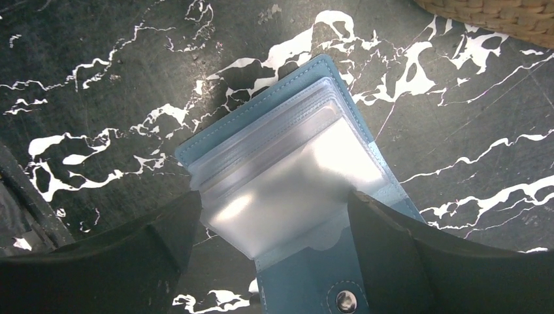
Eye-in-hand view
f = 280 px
Query: Depth-wise, the surface at 520,277 or the surface at 36,46: which comes first? Reply in plain English.
Result: It's the surface at 520,277.
Query: Compute the depth of the surface at 352,25 in camera coordinates. Reply in plain English.
Result: About 146 mm.
Query: Estimate the camera's range to the surface at 220,258. Reply in plain English.
Result: It's 200 mm away.
Query: Now find how far the surface at 352,25 is from the surface at 220,258. Reply in plain English.
Result: ~169 mm
Query: need distance the surface at 319,82 to the surface at 292,109
Reply in plain English.
Result: Estimated: 19 mm.
Query: From this vantage point, how far off is the surface at 237,150? Reply in plain English.
Result: Roughly 151 mm from the viewpoint.
Query: distance camera the surface at 319,82
Reply in plain English.
Result: 145 mm.
